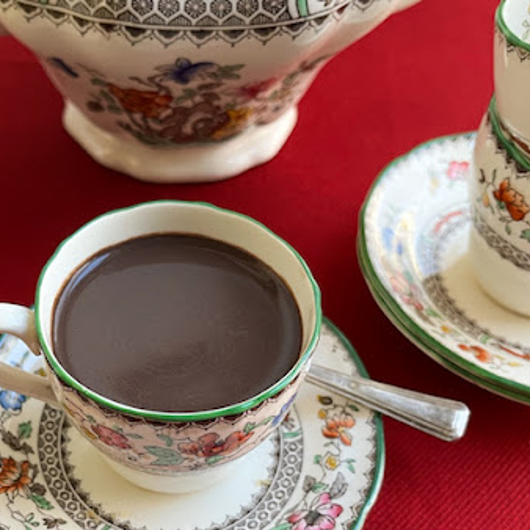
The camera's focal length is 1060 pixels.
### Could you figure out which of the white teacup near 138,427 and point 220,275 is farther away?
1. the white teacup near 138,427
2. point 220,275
2.

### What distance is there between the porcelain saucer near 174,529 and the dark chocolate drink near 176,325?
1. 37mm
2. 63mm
2.

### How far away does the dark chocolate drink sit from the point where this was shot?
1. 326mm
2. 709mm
1.

